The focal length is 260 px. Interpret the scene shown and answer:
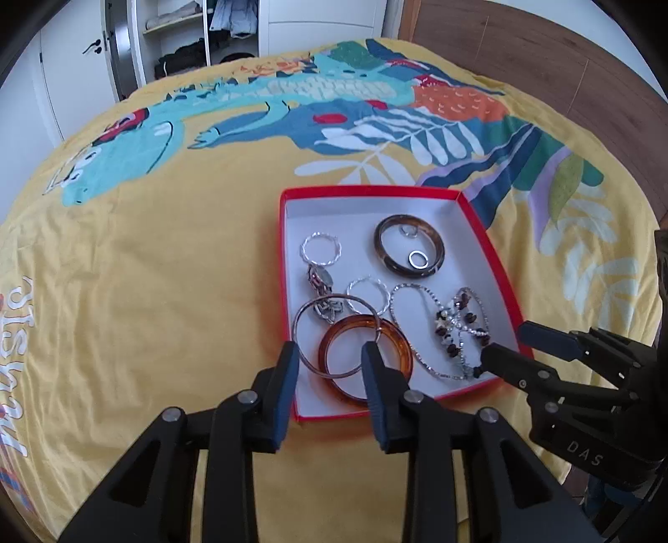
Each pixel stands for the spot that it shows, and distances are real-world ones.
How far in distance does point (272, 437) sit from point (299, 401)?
0.12 metres

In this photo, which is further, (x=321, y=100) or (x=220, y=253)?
(x=321, y=100)

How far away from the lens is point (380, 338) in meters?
0.20

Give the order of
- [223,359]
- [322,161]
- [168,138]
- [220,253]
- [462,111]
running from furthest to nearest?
[462,111]
[168,138]
[322,161]
[220,253]
[223,359]

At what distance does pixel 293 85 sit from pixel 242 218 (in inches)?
19.42

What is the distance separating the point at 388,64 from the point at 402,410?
3.012 feet

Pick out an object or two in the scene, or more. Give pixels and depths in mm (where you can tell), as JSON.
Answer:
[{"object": "watch", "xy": [319, 277], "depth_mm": 225}, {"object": "open wardrobe", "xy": [188, 42]}, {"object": "amber bangle", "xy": [355, 323]}, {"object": "dark brown bangle", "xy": [382, 250]}, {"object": "red box", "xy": [368, 190], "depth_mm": 250}, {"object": "yellow bedspread", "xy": [166, 292], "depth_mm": 210}]

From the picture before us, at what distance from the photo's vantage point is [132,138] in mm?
381

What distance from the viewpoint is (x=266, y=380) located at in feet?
0.28

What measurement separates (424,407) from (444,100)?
0.66 metres

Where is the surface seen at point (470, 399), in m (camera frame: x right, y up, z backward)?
(0.110, -0.093, -0.166)

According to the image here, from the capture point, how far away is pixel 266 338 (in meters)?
0.20

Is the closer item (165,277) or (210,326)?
(210,326)

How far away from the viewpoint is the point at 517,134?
34.8 cm

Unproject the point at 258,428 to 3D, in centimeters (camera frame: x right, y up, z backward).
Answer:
(-2.2, -4.4, -6.6)

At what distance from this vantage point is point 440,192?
0.852 feet

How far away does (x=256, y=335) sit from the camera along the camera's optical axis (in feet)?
0.65

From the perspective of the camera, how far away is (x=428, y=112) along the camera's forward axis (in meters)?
0.45
